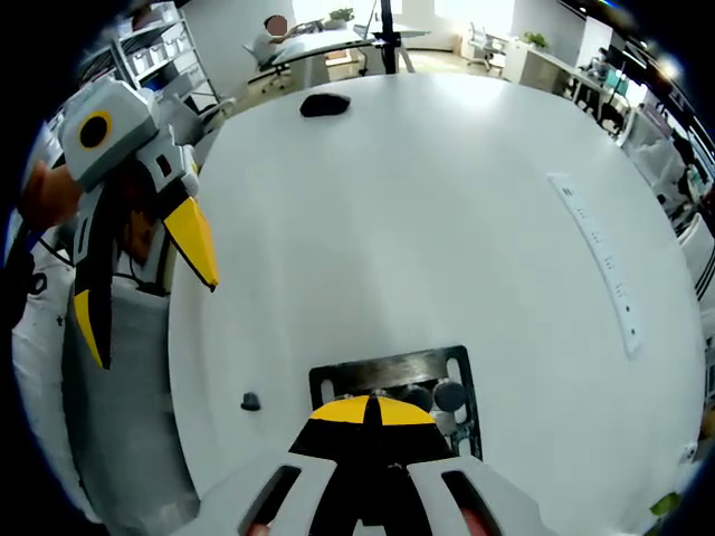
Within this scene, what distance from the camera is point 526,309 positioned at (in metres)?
0.197

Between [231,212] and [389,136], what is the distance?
0.250 metres

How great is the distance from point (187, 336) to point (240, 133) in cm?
40.5

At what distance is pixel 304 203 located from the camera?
10.32 inches

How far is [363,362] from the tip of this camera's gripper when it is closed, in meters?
0.029

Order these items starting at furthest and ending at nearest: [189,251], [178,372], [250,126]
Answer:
1. [250,126]
2. [178,372]
3. [189,251]

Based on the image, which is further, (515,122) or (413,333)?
(515,122)

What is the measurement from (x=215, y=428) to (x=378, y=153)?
15.18 inches

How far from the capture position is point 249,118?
1.264ft

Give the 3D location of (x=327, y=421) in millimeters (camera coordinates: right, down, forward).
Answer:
(-16, 54, 81)

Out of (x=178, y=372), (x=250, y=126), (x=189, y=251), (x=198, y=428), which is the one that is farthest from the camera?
(x=250, y=126)

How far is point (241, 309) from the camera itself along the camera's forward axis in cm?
21.8

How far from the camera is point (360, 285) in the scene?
8.61 inches

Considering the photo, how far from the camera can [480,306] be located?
202mm

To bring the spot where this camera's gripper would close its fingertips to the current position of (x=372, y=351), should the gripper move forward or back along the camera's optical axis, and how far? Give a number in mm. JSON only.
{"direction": "forward", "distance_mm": 70}

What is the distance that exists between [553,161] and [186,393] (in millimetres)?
634

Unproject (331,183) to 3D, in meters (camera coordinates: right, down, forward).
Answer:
(-0.046, -0.124, 0.271)

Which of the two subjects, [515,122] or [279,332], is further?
[515,122]

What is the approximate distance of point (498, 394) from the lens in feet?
0.560

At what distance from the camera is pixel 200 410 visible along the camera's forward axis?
7.05 inches

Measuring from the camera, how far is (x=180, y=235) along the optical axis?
8.3 centimetres

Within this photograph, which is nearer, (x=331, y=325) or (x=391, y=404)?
(x=391, y=404)

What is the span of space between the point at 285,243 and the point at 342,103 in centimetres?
29.5

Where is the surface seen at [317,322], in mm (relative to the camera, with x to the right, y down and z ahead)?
(-46, 34, 208)

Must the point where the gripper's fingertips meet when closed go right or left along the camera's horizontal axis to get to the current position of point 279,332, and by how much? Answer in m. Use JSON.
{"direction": "left", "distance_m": 0.087}

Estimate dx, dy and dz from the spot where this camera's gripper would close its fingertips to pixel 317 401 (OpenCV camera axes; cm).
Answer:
(-4.7, 3.7, 5.4)

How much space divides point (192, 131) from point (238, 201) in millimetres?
1385
